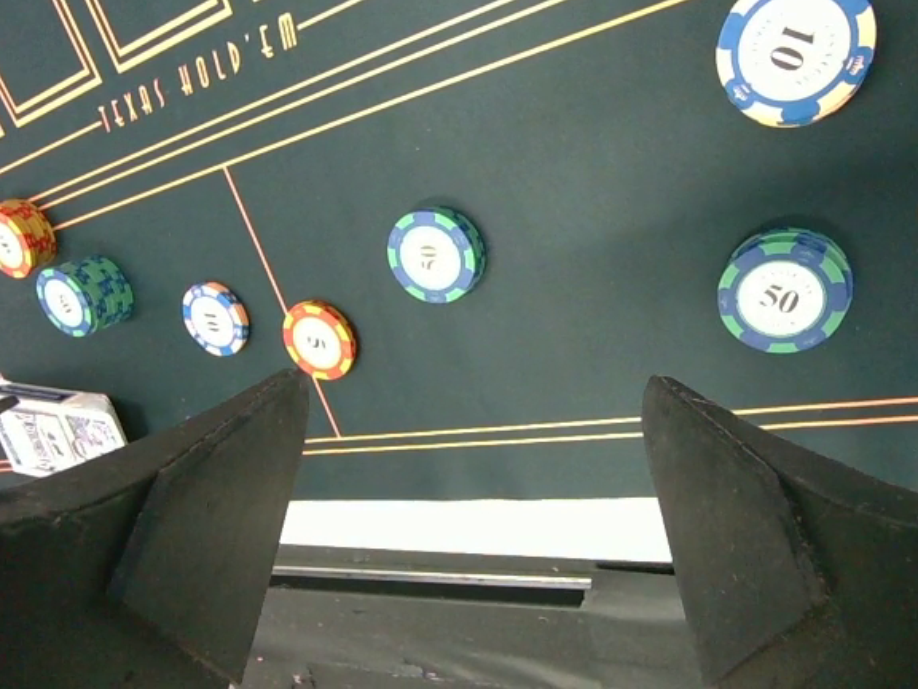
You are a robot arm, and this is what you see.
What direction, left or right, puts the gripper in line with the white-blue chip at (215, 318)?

left

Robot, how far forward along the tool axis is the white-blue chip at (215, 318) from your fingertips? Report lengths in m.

0.12

